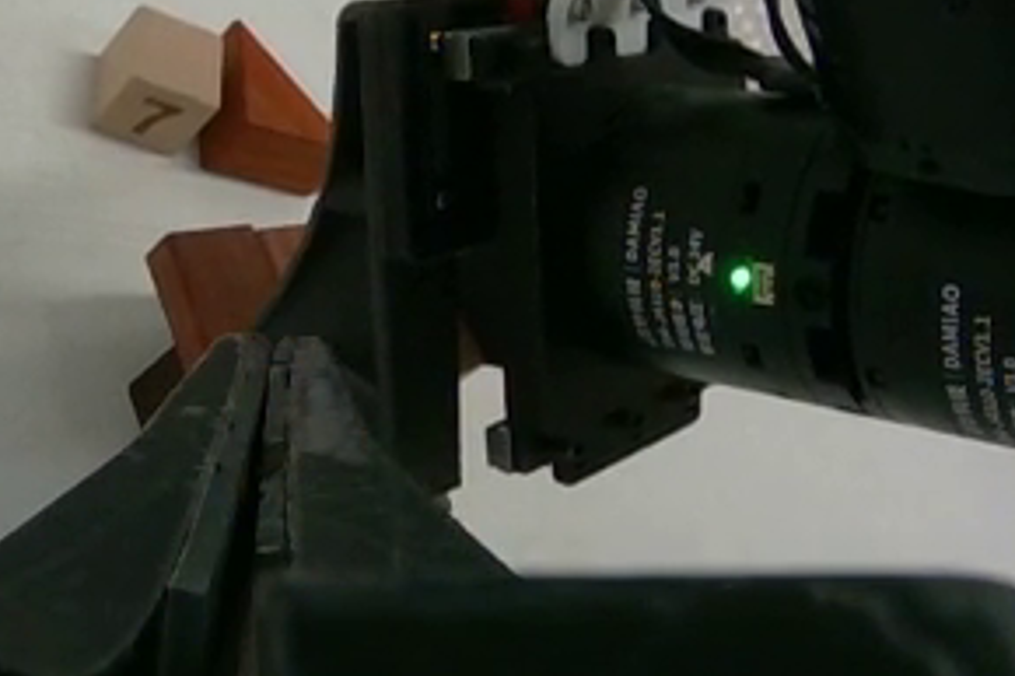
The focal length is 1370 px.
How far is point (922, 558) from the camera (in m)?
0.54
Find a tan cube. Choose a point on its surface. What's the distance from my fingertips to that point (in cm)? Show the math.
Where the fingertips would meet: pixel (266, 366), depth ≈ 14.9 cm
Tan cube: pixel (159, 75), depth ≈ 39.9 cm
Ahead = object depth − fingertip depth = 39.9 − 14.9 = 25.0 cm
Right of the fingertips ≈ -4.1 cm
Down from the fingertips ≈ -5.7 cm
Straight-line distance = √(ahead² + right² + down²) = √(25.0² + (-4.1)² + (-5.7)²) = 26.0 cm
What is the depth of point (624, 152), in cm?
24.5
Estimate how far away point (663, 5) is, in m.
0.27
